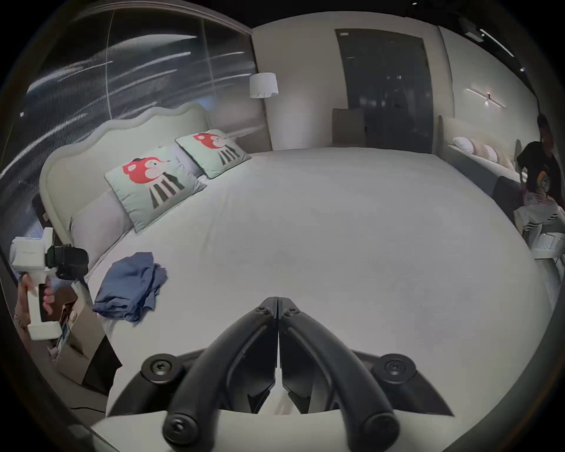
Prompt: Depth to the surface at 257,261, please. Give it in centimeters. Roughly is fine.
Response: 32 cm from the camera.

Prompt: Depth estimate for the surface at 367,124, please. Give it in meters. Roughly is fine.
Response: Roughly 2.08 m from the viewpoint.

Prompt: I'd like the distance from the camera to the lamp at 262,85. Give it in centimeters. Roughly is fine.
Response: I'd estimate 158 cm.

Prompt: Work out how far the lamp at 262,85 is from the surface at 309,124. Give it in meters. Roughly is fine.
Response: The distance is about 1.04 m.

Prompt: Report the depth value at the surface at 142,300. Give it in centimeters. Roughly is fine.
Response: Its depth is about 25 cm.

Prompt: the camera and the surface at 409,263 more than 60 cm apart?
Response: no

